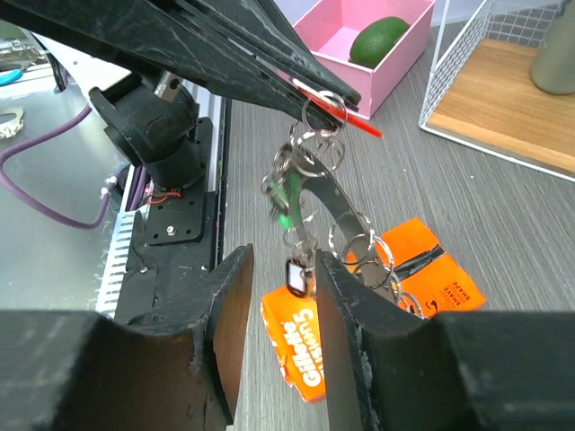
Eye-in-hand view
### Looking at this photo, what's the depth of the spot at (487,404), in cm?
About 3.0 centimeters from the camera.

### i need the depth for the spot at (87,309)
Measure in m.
Depth: 0.379 meters.

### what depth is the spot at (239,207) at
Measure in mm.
That's 422 millimeters.

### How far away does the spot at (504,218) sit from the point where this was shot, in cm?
Somewhere near 35.9 centimeters.

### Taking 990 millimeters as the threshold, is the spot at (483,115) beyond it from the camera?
No

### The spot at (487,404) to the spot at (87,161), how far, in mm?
577 millimeters or so.

